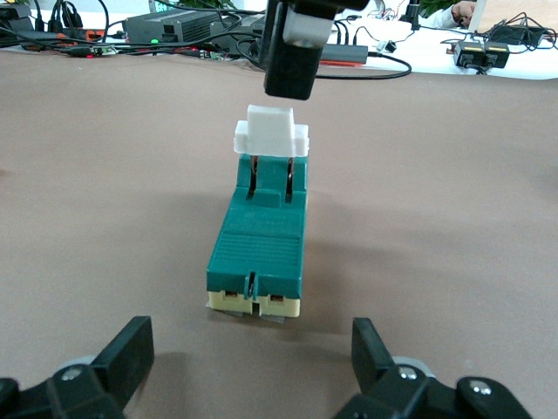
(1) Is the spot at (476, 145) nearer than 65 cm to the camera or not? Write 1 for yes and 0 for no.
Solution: 1
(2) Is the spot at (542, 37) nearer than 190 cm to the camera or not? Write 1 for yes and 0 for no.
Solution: 1
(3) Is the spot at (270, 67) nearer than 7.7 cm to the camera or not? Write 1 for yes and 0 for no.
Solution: 0
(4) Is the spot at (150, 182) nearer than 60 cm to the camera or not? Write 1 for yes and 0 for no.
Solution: 1
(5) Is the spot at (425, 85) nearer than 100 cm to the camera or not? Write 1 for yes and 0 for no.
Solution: 1
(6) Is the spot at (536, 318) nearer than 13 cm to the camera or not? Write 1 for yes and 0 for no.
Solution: 0
